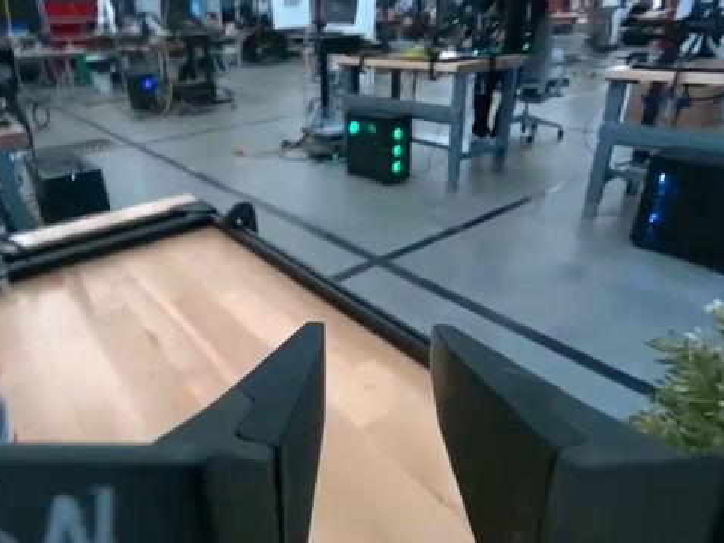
Prompt: Identify the one closer to the camera: the surface at [61, 125] or the surface at [682, 220].
[A] the surface at [682, 220]
[B] the surface at [61, 125]
Response: [A] the surface at [682, 220]

Prompt: What's the as-the-crow-flies distance from the surface at [317, 237] to the surface at [139, 86]?
[A] 3.33 meters
[B] 4.73 meters
Response: [B] 4.73 meters

Prompt: Which lies at the greater depth: the surface at [317, 237] or the surface at [554, 432]?
[A] the surface at [554, 432]
[B] the surface at [317, 237]
Response: [B] the surface at [317, 237]

